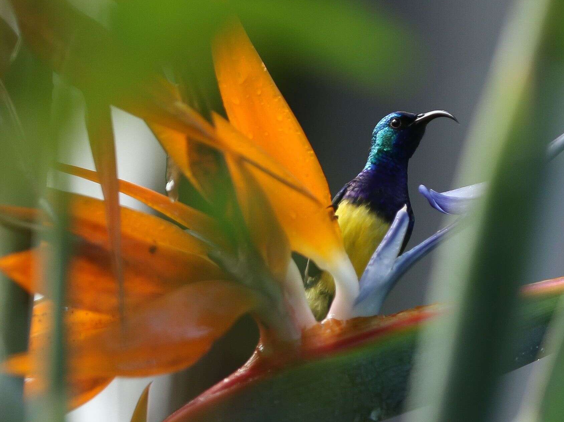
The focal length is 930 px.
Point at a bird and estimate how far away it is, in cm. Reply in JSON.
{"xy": [373, 200], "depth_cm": 35.2}
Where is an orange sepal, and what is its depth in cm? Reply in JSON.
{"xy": [136, 338], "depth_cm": 28.9}
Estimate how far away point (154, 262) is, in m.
0.297
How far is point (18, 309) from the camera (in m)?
0.262
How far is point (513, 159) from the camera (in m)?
0.177
